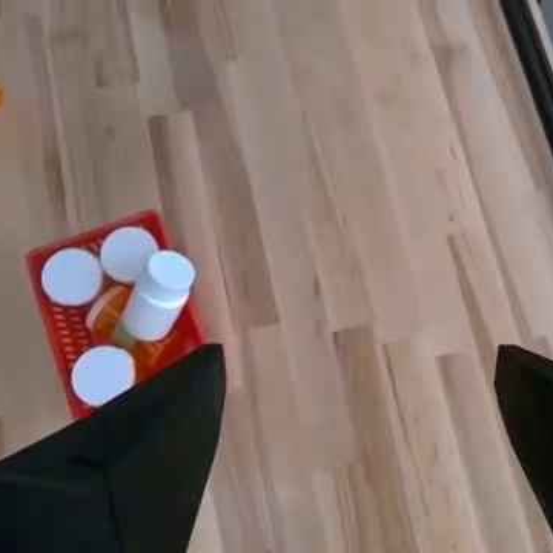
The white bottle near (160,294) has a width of 3.7 centimeters.
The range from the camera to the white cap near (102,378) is 37.3 centimeters.
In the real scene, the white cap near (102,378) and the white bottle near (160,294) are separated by 7.8 centimeters, point to point.
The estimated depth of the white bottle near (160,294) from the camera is 36.9 centimeters.
